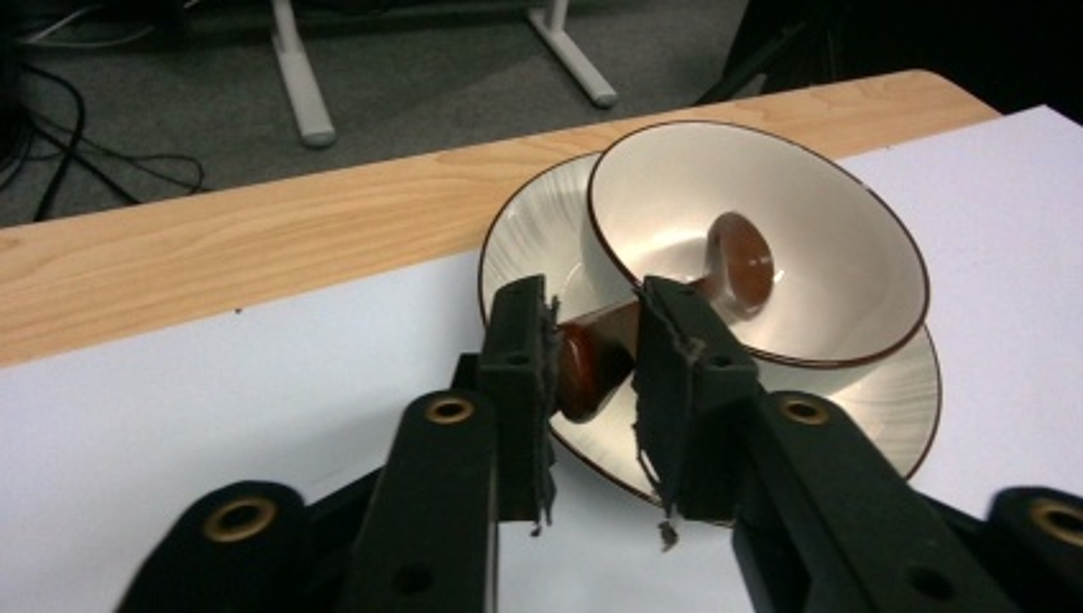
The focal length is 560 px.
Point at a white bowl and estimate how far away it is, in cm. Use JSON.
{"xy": [685, 172], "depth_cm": 21.9}
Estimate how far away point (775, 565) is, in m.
0.069
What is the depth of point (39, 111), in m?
1.188
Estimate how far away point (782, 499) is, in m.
0.063
